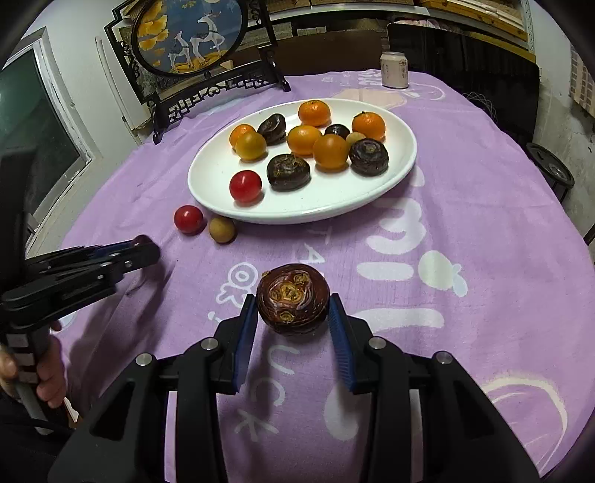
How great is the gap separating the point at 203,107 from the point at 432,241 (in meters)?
0.65

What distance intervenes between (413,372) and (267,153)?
272 mm

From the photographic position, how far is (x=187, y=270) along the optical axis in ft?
0.63

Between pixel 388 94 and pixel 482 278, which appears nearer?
pixel 482 278

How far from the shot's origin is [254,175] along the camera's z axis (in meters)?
0.20

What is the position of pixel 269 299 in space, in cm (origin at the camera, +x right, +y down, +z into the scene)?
(-1.2, 2.8, 11.1)

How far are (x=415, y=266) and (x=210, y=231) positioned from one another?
0.17 metres

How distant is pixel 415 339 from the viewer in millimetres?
117

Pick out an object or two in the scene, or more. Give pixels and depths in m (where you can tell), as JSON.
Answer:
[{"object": "white oval plate", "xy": [394, 175], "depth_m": 0.170}, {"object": "drink can", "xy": [394, 70], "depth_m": 0.362}, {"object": "red tomato", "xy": [245, 186], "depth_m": 0.197}, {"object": "dark brown water chestnut", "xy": [292, 297]}, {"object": "stand", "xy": [192, 45]}]

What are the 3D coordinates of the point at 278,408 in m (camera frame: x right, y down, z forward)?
(-0.009, 0.097, 0.108)

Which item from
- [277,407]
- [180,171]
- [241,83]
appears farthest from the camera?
[241,83]

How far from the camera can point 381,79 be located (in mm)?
416

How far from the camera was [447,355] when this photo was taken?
0.06m

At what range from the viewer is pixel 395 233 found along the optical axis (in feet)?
0.56

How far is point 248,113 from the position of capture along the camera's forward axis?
0.41m

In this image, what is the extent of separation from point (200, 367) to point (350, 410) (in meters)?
0.09

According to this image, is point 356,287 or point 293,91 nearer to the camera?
point 356,287

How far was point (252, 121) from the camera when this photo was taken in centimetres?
30.6
